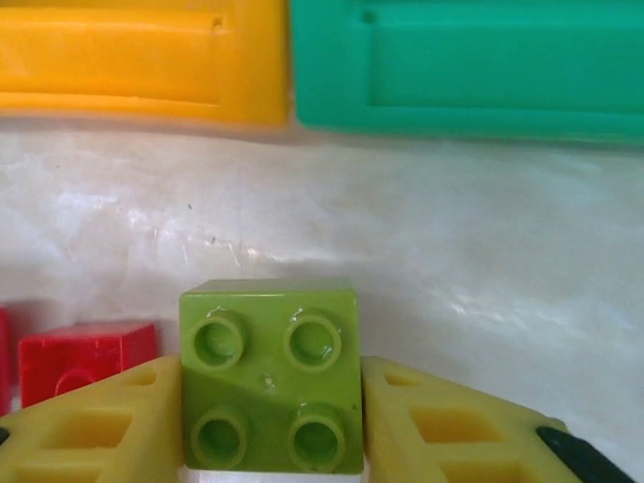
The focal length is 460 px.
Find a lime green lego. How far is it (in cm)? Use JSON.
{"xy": [269, 344], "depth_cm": 8.0}
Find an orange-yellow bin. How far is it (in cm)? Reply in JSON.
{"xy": [24, 15], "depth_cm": 10.6}
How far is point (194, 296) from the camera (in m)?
0.083
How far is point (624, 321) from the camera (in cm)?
11.8
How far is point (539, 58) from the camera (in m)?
0.087
